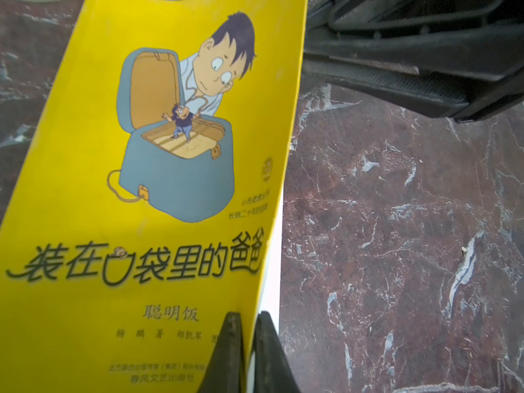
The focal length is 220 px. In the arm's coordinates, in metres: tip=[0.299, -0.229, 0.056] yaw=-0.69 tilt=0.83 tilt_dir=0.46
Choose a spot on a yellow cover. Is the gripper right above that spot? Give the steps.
Yellow cover: at (127, 254)
Going straight down, the gripper lands at: (246, 320)
Offset right in the picture ~ -0.051 m
Offset up in the picture ~ 0.026 m
Picture right, in the arm's axes = (cos(yaw), sin(yaw)) = (cos(-0.69), sin(-0.69)) = (0.771, -0.637)
Picture up, in the arm's axes = (-sin(yaw), cos(yaw)) = (0.637, 0.771)
Move = offset right * picture right + offset up * picture up = -0.051 * (0.771, -0.637) + 0.026 * (0.637, 0.771) = (-0.023, 0.053) m
New position = tip + move = (0.299, -0.229) + (-0.023, 0.053) = (0.276, -0.176) m
Distance to move = sqrt((-0.023)**2 + 0.053**2) = 0.058 m
Lined up (within 0.02 m)? 0.058 >= 0.02, so no
